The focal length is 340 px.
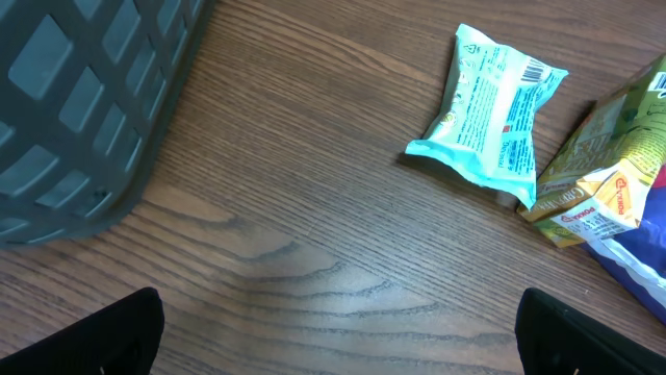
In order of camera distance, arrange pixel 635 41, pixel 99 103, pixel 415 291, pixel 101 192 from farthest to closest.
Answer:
pixel 635 41 → pixel 415 291 → pixel 101 192 → pixel 99 103

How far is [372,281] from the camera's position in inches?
8.06

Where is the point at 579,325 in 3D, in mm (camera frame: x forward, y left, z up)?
(68, -50, -28)

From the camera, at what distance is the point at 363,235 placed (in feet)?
0.70

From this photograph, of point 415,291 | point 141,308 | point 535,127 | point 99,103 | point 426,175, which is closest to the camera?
point 141,308

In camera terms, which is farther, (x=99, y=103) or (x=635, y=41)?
(x=635, y=41)

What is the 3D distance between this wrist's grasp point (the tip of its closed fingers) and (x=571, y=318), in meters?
0.06

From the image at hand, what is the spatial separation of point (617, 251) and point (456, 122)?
119 millimetres

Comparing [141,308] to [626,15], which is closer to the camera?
[141,308]

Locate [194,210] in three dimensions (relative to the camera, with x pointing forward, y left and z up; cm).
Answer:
(20.9, 8.7, -1.4)

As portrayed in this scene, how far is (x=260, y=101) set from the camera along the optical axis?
239 millimetres

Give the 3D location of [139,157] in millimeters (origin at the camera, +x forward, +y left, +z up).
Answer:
(177, 103, 16)

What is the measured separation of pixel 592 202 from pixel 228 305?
0.682 feet

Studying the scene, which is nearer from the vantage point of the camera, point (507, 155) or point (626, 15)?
point (507, 155)

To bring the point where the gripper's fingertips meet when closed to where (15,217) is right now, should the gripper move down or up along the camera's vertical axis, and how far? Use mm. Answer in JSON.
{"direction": "up", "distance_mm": 24}

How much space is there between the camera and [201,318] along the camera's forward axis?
0.19m

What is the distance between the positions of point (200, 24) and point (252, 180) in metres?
0.11

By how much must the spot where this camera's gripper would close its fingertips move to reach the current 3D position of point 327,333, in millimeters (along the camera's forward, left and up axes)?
(97, 3, -49)

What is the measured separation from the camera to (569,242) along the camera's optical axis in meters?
0.21

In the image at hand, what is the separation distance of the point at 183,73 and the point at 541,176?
254mm

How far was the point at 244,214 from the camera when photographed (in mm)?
211

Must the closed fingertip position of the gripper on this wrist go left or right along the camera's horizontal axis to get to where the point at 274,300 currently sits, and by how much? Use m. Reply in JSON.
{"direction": "left", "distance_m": 0.034}

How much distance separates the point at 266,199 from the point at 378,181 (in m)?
0.07

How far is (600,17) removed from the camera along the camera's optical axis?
30.5 centimetres

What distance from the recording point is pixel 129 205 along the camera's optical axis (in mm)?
198

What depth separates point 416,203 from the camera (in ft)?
0.74

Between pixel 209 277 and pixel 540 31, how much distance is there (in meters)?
0.33
